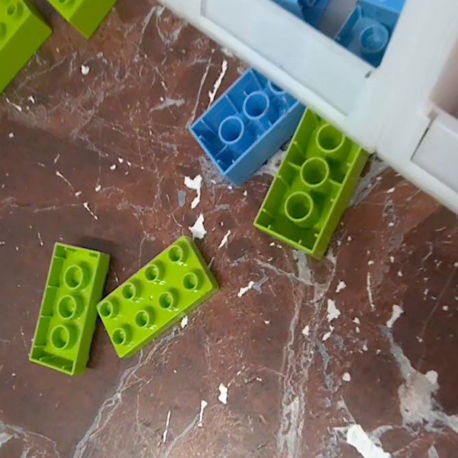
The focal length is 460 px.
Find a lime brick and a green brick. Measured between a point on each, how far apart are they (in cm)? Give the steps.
Lime brick: pixel (10, 29), depth ≈ 28.5 cm
Green brick: pixel (174, 283), depth ≈ 23.9 cm
Offset across the image ≈ 18.2 cm
Depth offset = 28.5 - 23.9 = 4.6 cm
Distance = √(offset across the image² + depth offset²) = √(18.2² + 4.6²) = 18.8 cm
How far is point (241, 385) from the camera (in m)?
0.231
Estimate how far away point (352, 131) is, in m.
0.193
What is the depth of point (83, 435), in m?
0.258
